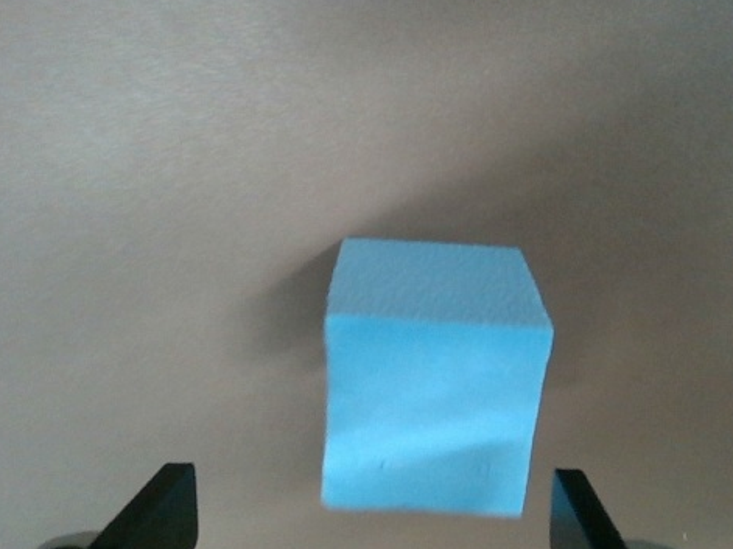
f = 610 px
am i right that the surface at (308, 453) is further from camera than the surface at (324, 181)
(Y/N)
Y
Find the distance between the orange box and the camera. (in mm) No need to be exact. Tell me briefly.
No orange box in view, so I can't say.
What is the distance between the camera and the surface at (603, 304), in mm? No need to be exact. Tell me briefly.
Depth: 201 millimetres.
